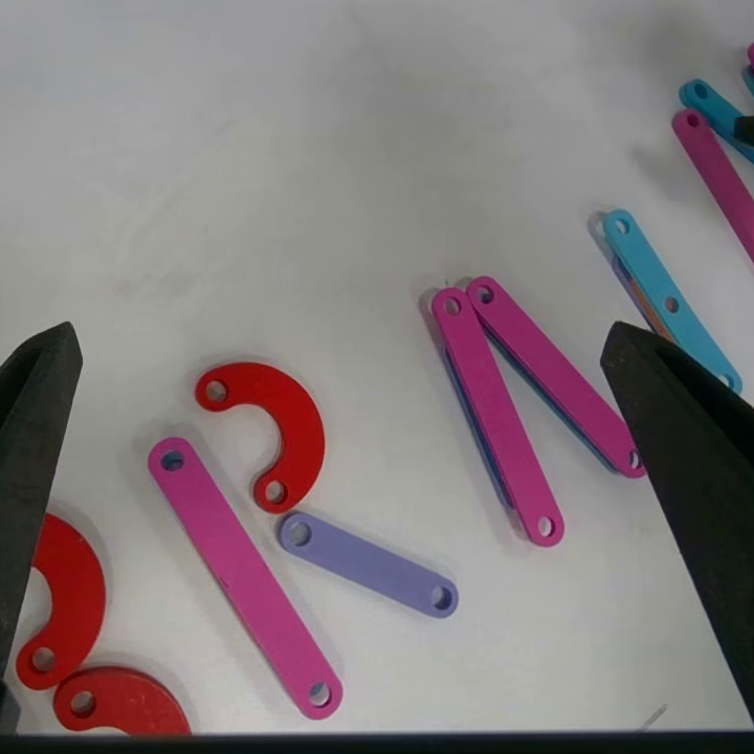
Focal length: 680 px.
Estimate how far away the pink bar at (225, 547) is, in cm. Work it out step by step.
True size ≈ 13.0 cm
Opposite edges: (159, 442), (330, 714)
Size in the image = sqrt((330 - 159)^2 + (714 - 442)^2) = 321 px
Depth = focal length * true size / size in the image = 680 * 13.0 / 321 = 27.5 cm
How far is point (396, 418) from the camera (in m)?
0.316
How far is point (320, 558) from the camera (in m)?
0.287
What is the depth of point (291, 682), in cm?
27.0
